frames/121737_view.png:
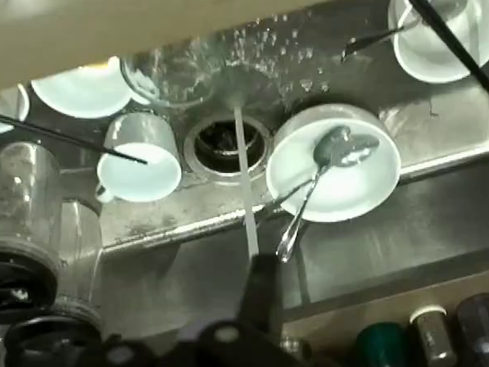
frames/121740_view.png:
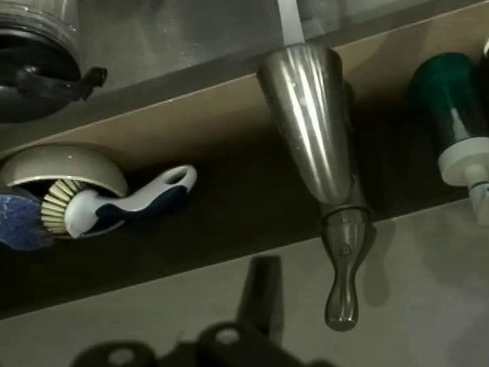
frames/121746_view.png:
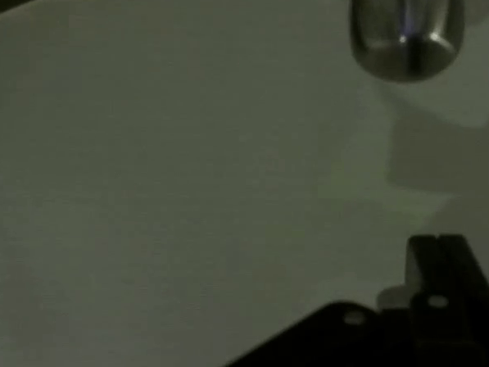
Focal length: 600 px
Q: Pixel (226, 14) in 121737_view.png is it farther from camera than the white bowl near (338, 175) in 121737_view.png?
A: No.
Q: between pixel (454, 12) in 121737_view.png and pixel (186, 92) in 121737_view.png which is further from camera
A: Pixel (186, 92) in 121737_view.png.
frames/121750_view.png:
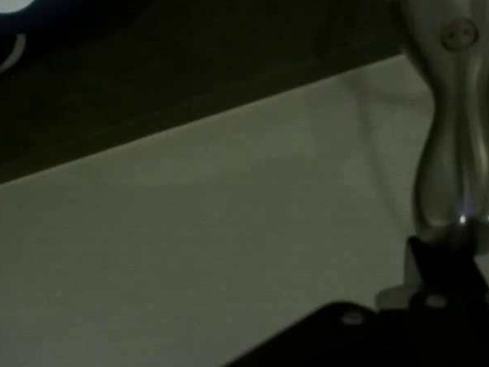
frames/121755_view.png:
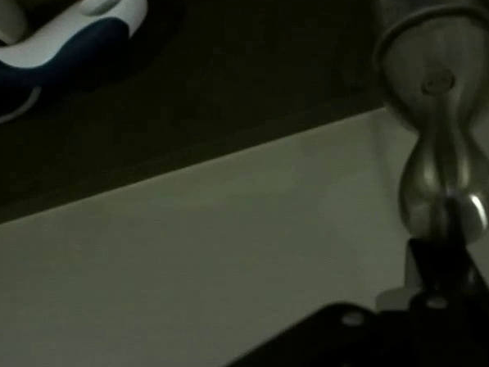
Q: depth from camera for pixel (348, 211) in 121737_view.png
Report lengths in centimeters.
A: 78.0 cm.
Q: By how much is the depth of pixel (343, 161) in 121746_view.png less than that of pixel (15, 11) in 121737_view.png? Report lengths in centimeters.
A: 14.3 cm.
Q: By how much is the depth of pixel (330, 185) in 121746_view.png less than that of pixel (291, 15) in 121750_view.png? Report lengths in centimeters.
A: 5.2 cm.
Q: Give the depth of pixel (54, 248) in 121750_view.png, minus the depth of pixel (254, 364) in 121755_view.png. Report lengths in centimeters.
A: 28.0 cm.
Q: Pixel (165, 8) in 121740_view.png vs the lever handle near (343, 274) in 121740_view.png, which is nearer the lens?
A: The lever handle near (343, 274) in 121740_view.png.
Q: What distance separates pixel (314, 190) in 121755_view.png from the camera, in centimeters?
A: 35.3 cm.
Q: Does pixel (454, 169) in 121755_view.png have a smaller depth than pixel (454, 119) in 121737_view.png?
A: Yes.
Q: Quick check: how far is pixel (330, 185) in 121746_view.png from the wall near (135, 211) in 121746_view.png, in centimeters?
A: 10.9 cm.
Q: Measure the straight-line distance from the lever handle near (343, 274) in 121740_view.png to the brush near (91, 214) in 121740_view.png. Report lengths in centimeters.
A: 28.8 cm.
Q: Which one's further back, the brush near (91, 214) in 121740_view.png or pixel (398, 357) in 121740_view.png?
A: The brush near (91, 214) in 121740_view.png.
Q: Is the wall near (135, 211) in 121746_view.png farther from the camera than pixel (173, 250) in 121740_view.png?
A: No.
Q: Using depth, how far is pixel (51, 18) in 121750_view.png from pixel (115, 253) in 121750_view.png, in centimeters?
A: 13.2 cm.
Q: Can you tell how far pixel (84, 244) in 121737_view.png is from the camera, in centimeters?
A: 76.0 cm.
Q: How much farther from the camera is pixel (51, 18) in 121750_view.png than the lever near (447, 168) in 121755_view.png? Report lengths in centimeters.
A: 17.3 cm.
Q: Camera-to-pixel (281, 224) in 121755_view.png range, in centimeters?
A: 35.6 cm.
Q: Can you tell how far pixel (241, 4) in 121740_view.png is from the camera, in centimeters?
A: 61.1 cm.
